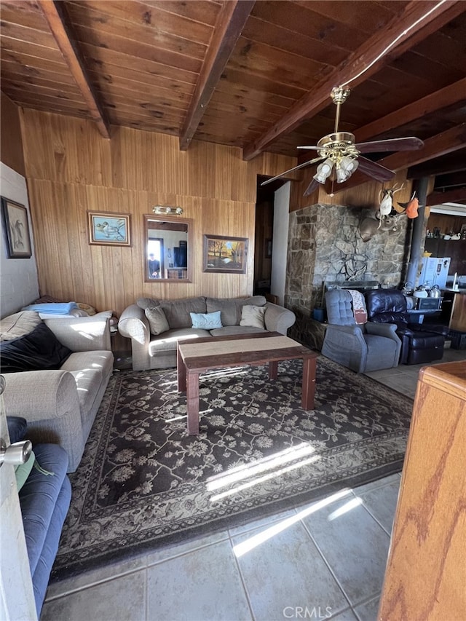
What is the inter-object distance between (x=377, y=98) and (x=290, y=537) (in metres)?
3.68

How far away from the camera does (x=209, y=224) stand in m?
4.06

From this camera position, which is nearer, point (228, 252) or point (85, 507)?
point (85, 507)

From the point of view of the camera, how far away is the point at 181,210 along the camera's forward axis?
386cm

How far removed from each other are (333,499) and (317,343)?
2694 mm

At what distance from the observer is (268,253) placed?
6258 mm

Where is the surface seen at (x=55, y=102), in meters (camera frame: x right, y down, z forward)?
(-1.99, -2.33, 2.92)

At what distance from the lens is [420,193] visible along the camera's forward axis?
450cm

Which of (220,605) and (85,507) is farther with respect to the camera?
(85,507)

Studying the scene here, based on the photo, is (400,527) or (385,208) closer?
(400,527)

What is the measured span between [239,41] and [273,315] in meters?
2.72

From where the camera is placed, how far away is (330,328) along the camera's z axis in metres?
3.58

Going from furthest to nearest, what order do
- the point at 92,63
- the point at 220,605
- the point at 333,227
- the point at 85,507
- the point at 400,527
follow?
the point at 333,227, the point at 92,63, the point at 85,507, the point at 220,605, the point at 400,527

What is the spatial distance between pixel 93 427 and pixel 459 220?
9.74m

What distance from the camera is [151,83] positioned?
2.49 metres

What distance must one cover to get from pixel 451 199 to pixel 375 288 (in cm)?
215

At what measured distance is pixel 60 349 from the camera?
239 centimetres

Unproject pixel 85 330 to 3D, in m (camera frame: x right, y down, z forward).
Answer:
(-1.48, 0.20, 2.61)

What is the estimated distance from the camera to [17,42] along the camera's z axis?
80.9 inches

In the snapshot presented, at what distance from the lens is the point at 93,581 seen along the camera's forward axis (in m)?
1.11

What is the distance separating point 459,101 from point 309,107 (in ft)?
4.15

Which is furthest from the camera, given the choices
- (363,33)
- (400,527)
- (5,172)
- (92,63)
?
(5,172)

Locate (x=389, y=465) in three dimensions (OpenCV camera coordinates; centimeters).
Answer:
(106, 105, 176)
